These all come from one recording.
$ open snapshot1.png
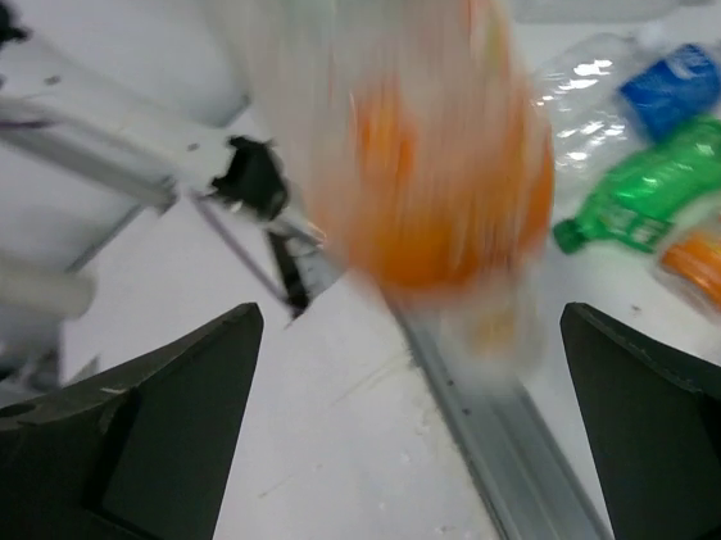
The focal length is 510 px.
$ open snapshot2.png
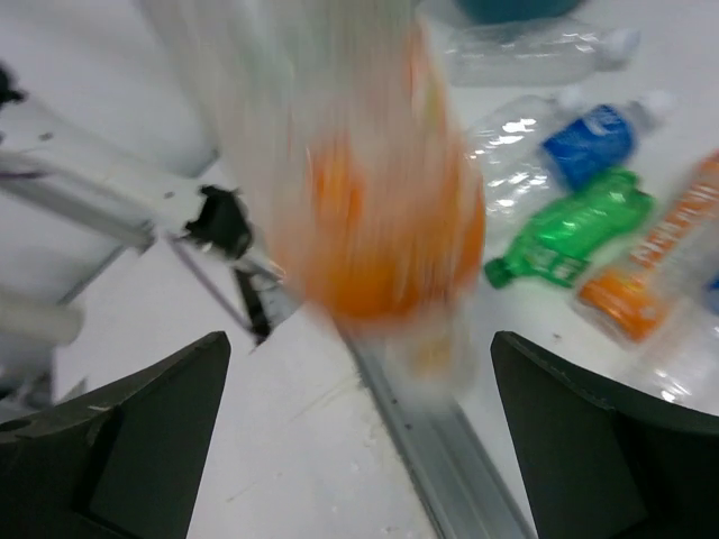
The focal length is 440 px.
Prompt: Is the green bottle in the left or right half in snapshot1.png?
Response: right

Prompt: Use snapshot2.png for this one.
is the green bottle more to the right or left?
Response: right

